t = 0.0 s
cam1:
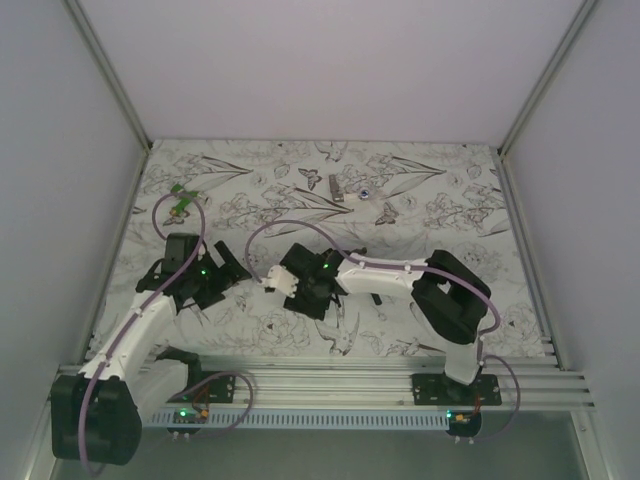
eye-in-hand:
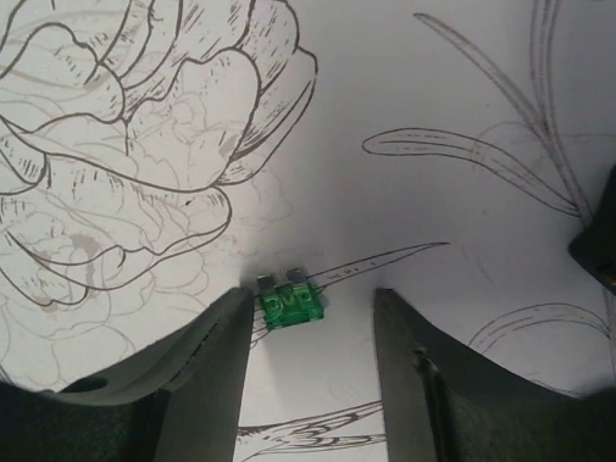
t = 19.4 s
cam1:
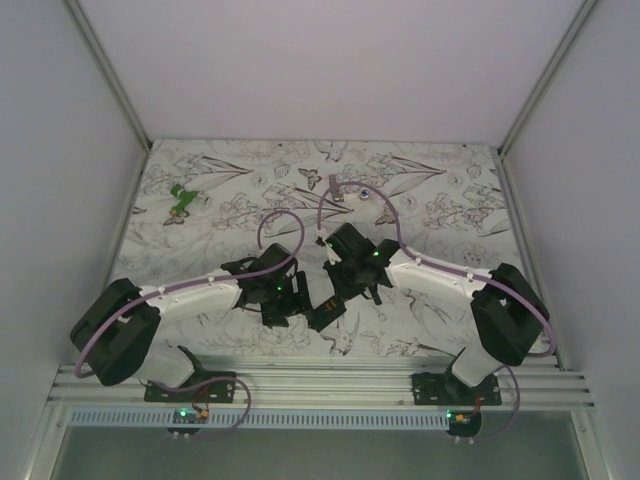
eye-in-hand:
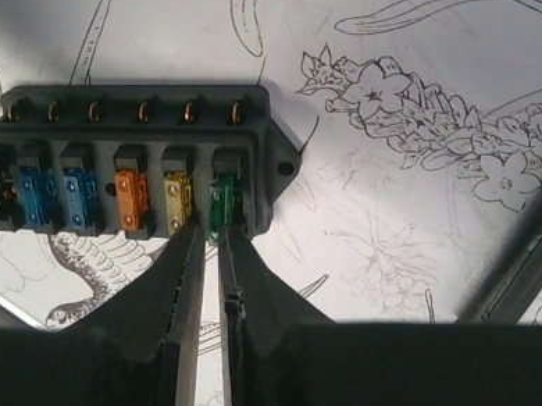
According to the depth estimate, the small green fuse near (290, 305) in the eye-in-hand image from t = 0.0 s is 5.9 in from the camera.
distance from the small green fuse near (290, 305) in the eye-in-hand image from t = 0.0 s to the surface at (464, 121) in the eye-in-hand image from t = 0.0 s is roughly 2.9 in
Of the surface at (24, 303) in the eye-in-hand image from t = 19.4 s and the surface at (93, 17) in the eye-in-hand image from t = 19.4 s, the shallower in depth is the surface at (93, 17) in the eye-in-hand image from t = 19.4 s.
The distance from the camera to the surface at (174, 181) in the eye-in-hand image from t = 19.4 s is 6.2 in.
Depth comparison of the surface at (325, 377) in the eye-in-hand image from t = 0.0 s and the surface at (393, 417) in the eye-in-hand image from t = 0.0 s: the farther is the surface at (325, 377) in the eye-in-hand image from t = 0.0 s.
